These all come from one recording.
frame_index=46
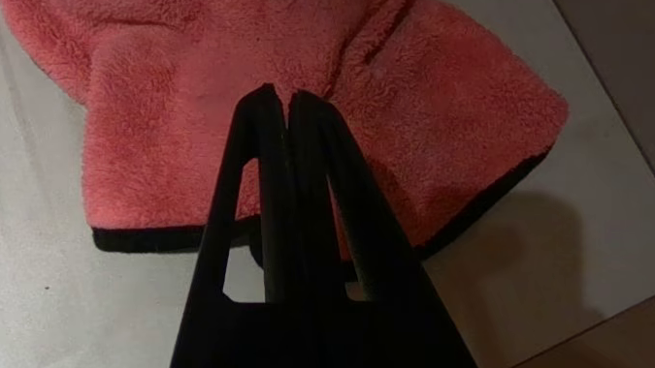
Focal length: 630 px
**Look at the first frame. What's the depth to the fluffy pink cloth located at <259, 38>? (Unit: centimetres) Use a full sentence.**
From where the picture was taken, the fluffy pink cloth located at <259, 38> is about 19.1 centimeters away.

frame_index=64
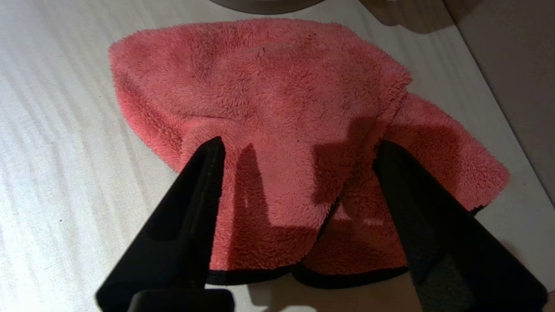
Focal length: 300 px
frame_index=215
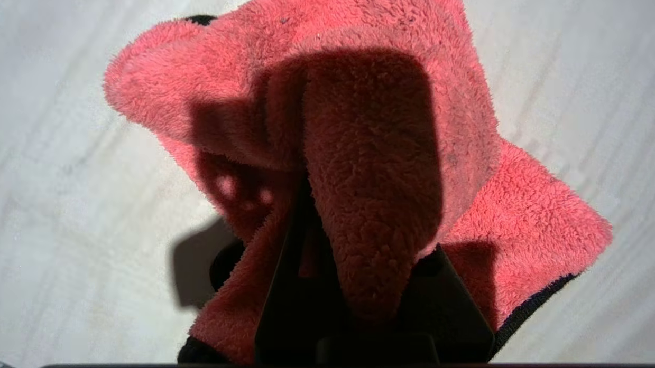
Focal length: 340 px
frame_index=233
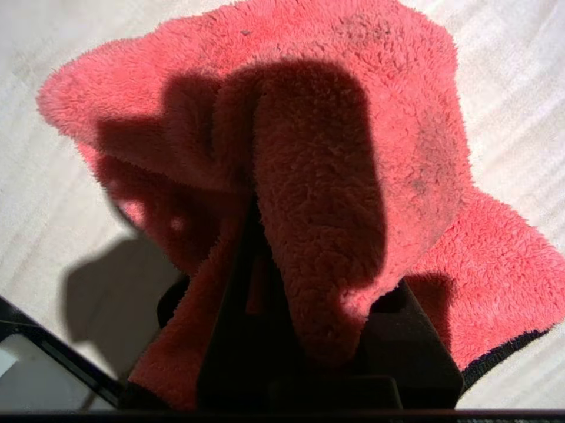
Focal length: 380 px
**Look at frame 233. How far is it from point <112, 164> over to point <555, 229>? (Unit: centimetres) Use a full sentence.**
A straight line from point <112, 164> to point <555, 229> would be 16.8 centimeters long.

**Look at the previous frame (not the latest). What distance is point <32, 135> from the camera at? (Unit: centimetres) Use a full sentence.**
The photo places point <32, 135> at a depth of 12.9 centimeters.

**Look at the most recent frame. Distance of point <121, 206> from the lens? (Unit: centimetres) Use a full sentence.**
The distance between the lens and point <121, 206> is 12.8 centimeters.

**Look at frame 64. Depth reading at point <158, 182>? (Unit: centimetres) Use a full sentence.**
The photo places point <158, 182> at a depth of 17.3 centimeters.

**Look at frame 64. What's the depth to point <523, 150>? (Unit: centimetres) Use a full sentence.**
The z-distance from the camera to point <523, 150> is 18.1 centimeters.

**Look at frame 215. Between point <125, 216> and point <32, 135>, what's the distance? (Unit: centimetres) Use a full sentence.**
Going straight from point <125, 216> to point <32, 135> covers 4.6 centimeters.

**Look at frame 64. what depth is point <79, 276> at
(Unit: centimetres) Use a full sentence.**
Looking through the camera, point <79, 276> is about 16.6 centimeters away.

